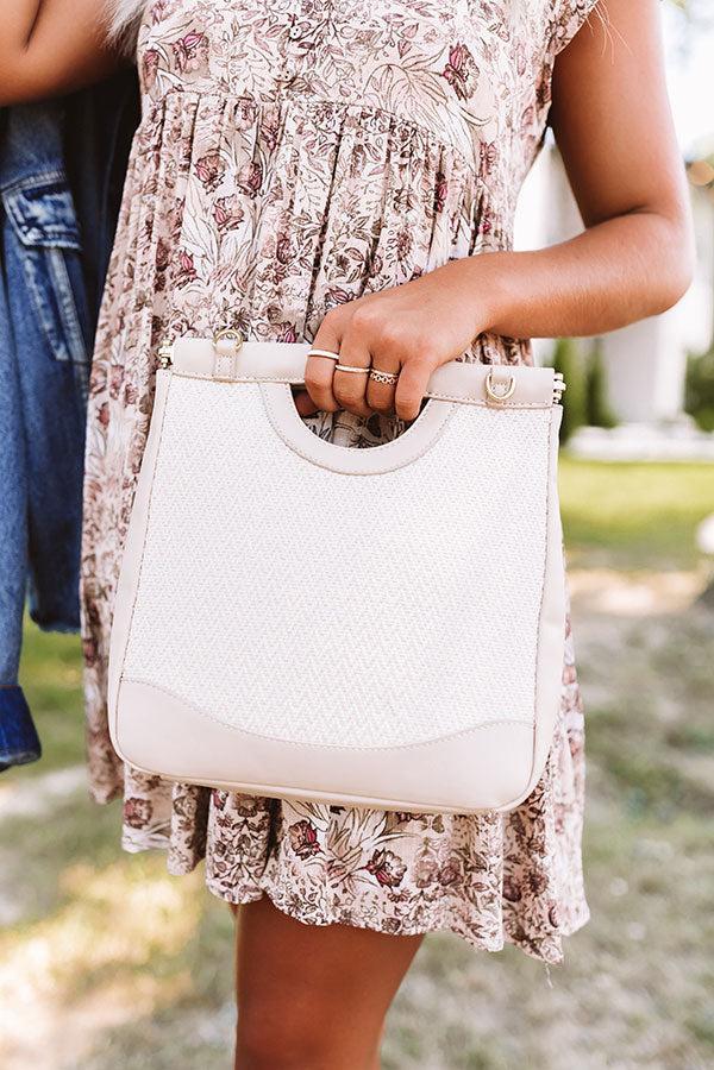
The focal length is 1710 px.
distance from the bag handle seen at 292,372 to the bag's leather trim seen at 321,761?
a) 0.187 m
b) 0.131 m
c) 0.268 m
c
distance from the handbag seen at 340,587 to the spot at 453,674?
a) 0.062 m
b) 0.096 m
b
distance from the spot at 210,495 to the spot at 223,356?
a) 0.054 m
b) 0.098 m
b
So is the bag handle seen at 292,372 further from the camera than 0.52 m, would you say?
a) Yes
b) No
a
2.1 m — is the bag's leather trim seen at 321,761 closer than that to the camera?
a) No
b) Yes
b
Judge whether the spot at 223,356 lies more than 0.5 m away from the camera.
a) No
b) Yes
b
Tell me the distance from the viewpoint to the handbag seen at 340,587.
a) 1.155 m
b) 2.387 m
c) 10.191 m
d) 4.932 m
a
